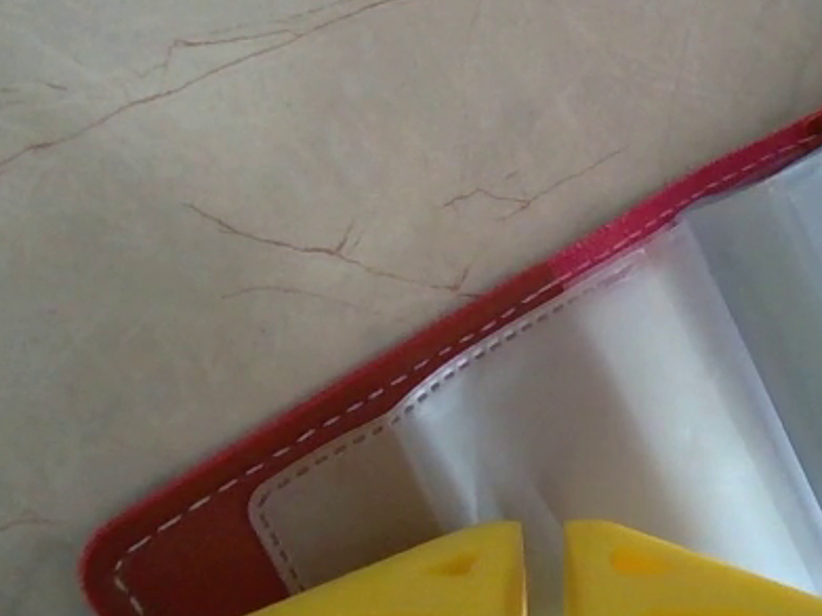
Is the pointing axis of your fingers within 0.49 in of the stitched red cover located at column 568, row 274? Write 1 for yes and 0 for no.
0
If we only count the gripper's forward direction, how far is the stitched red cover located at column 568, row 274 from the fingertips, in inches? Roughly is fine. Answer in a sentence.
The forward distance from the fingertips along the tool axis to the stitched red cover located at column 568, row 274 is 1 in.
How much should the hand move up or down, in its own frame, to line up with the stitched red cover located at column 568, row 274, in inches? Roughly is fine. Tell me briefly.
Go 1 in up.
